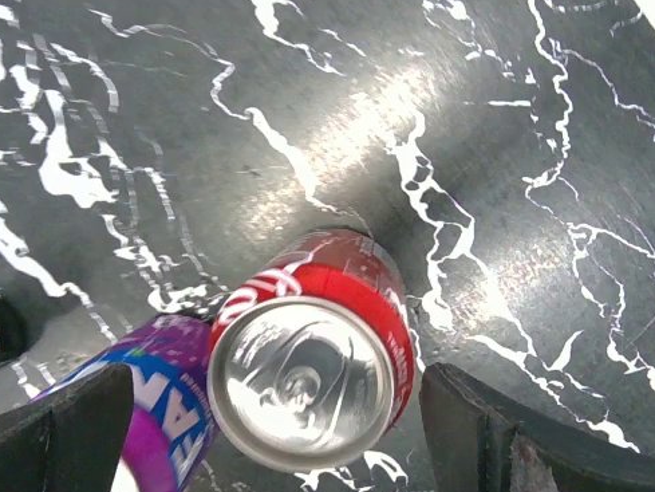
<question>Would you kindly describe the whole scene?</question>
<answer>A dark grey surface with white, marble-like veins fills most of the view and reflects some light. Near the bottom, a red can with a silver top stands next to a purple and blue item with white lettering. Two black gripper fingers reach in from the lower corners, and part of a dark object shows at the left edge.</answer>
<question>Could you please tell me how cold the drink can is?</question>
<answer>I'm afraid I can't tell its temperature from a photo.</answer>
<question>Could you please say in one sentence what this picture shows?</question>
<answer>The picture shows a red soda can with a silver top and a purple and blue item beside it on a dark, white-veined surface, with the black gripper fingers at the bottom edge.</answer>
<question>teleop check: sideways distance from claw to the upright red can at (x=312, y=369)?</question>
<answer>right by 0.010 metres</answer>
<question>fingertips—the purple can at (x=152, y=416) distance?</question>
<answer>~0.060 metres</answer>
